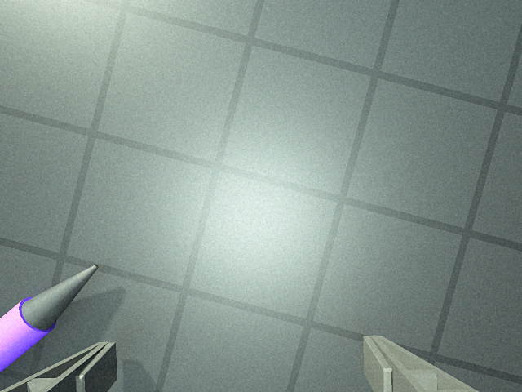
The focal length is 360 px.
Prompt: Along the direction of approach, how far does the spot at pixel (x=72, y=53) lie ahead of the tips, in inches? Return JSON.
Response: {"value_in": 0.3}

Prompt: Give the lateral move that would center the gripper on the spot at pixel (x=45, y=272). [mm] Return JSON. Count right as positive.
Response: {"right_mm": -63}

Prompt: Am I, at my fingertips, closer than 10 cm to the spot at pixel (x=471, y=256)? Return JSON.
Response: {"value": true}

